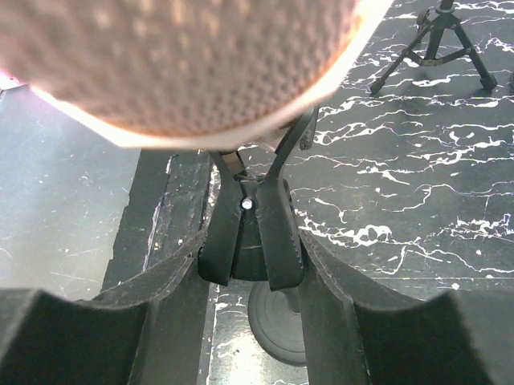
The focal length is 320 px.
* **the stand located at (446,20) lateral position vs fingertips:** right: 24.9 centimetres
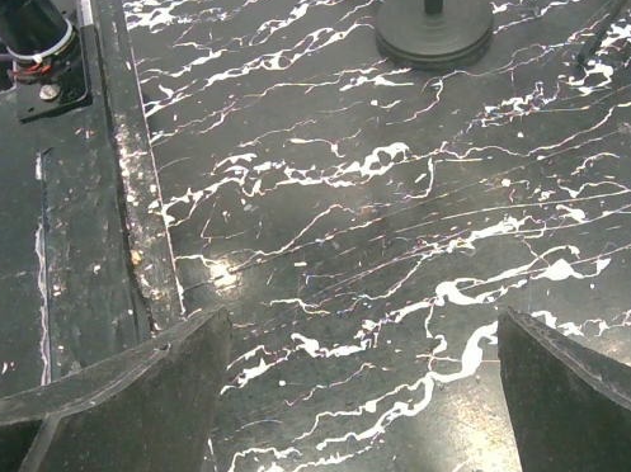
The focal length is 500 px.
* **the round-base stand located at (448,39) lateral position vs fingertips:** right: 7.4 centimetres
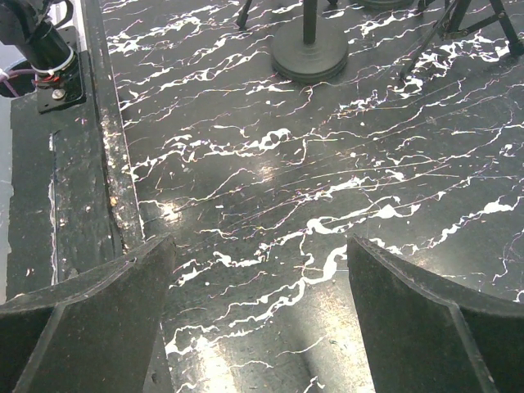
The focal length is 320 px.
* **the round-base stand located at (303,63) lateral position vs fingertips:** right: 5.7 centimetres
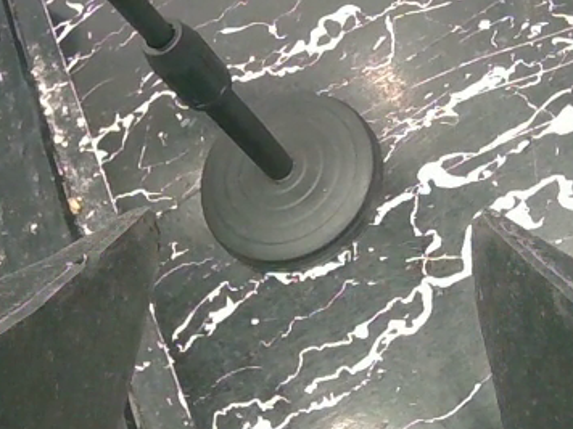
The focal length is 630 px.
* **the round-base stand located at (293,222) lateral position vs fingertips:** left: 1.2 centimetres
